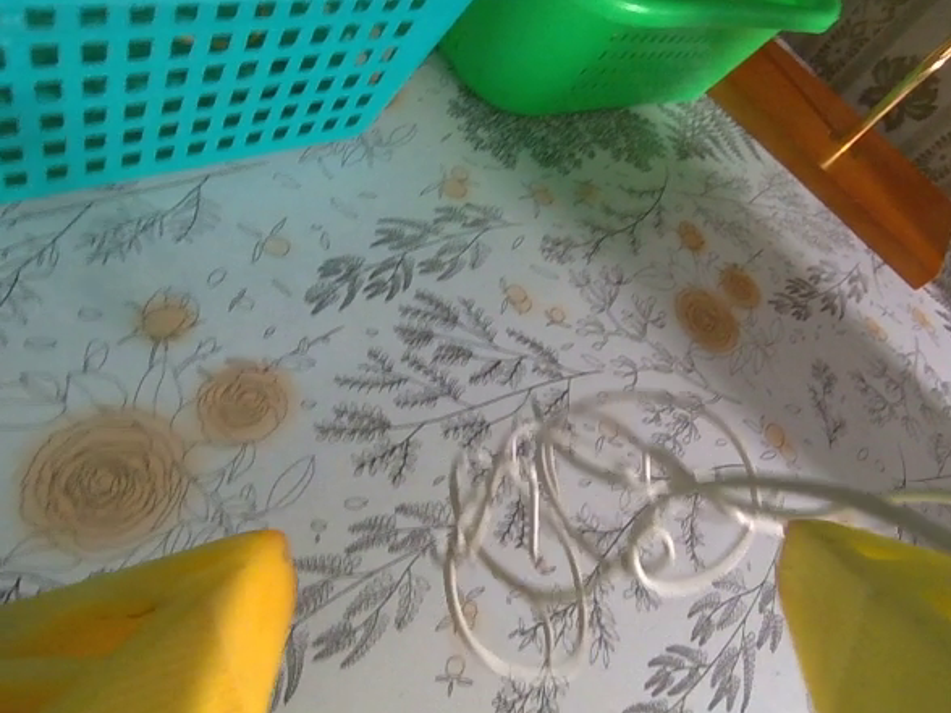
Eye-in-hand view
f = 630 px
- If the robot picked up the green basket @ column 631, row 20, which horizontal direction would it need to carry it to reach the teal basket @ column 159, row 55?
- Left.
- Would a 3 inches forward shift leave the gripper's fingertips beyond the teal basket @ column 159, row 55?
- No.
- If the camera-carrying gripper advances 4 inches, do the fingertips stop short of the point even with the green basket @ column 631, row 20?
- Yes.
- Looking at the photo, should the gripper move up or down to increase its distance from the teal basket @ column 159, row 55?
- Down.
